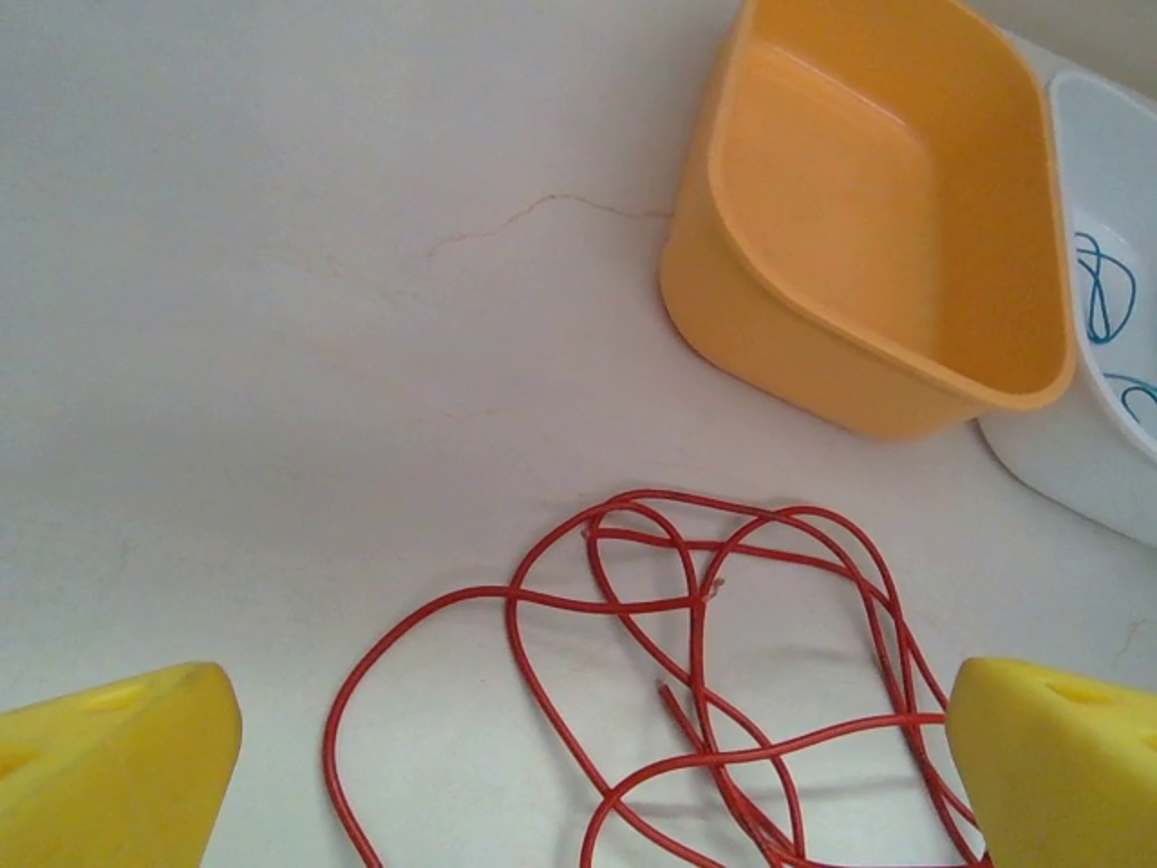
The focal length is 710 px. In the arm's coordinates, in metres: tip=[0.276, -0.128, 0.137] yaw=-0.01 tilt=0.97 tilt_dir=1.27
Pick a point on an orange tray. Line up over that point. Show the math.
Orange tray: pixel (868, 198)
Spot straight below the gripper: (419, 745)
Error right in the picture: about 0.203 m
Error up in the picture: about 0.262 m
Picture right, in the arm's axes = (cos(yaw), sin(yaw)) = (cos(-0.01), sin(-0.01)) = (1.000, -0.010)
Picture up, in the arm's axes = (-sin(yaw), cos(yaw)) = (0.010, 1.000)
Move = error right * picture right + error up * picture up = 0.203 * (1.000, -0.010) + 0.262 * (0.010, 1.000) = (0.206, 0.260) m
Target = tip + move = (0.276, -0.128) + (0.206, 0.260) = (0.482, 0.132) m
Distance to move = sqrt(0.206^2 + 0.260^2) = 0.332 m
Lined up already (within 0.02 m)? 0.332 >= 0.02, so no
